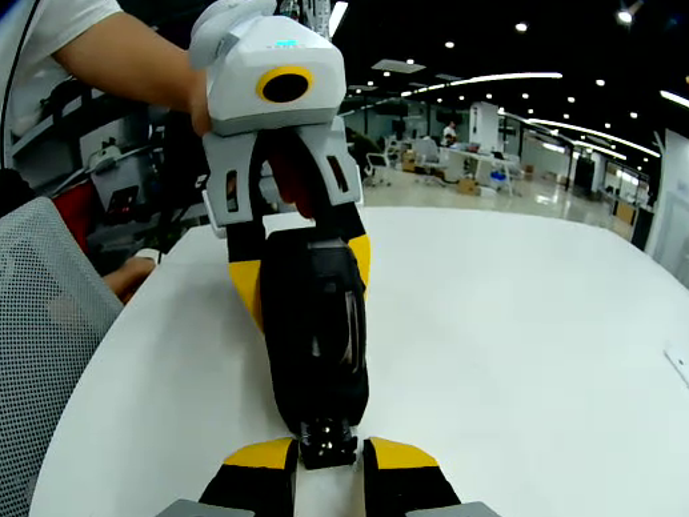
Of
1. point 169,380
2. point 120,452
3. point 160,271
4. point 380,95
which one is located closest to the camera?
point 120,452

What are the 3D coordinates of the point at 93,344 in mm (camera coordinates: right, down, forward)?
(-249, 75, 188)

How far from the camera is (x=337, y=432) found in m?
0.115

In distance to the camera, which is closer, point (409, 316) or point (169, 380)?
point (169, 380)

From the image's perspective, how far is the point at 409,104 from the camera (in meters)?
5.183

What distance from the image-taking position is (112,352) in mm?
176

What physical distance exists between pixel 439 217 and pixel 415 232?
0.102 m

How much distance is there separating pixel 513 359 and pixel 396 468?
0.484 ft

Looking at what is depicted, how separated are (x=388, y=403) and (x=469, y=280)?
17.7cm

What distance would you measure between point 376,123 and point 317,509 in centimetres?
602.6

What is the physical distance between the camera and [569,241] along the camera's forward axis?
0.413 meters

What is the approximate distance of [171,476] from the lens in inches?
3.67

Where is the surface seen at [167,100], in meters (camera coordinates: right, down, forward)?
(-0.168, -0.163, 0.206)

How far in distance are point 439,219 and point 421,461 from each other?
1.451 ft

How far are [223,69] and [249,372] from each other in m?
0.186

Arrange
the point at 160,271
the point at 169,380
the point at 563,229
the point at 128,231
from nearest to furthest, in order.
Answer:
1. the point at 169,380
2. the point at 160,271
3. the point at 563,229
4. the point at 128,231

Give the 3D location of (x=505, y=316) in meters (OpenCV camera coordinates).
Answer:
(0.144, 0.047, 0.219)

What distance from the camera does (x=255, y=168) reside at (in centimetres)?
18.1

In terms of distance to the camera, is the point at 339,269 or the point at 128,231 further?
the point at 128,231

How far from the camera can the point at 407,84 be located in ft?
16.323

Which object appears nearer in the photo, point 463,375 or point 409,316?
point 463,375

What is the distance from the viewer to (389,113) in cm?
527.1

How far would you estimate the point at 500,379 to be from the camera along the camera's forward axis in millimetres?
156
